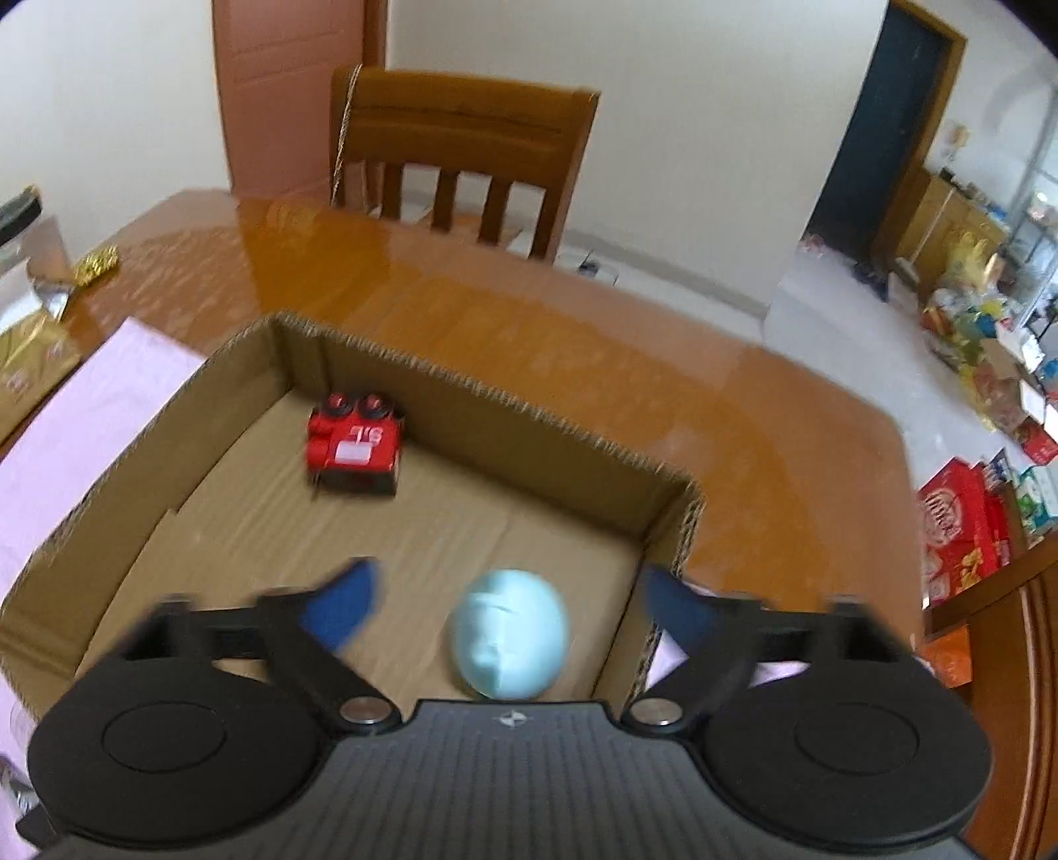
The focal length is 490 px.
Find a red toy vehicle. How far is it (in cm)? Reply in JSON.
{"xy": [354, 434], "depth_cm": 24.5}
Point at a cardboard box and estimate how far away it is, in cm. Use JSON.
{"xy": [207, 509], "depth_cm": 23.6}
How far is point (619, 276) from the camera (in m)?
1.834
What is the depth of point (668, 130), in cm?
140.5
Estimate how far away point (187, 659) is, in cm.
6.3
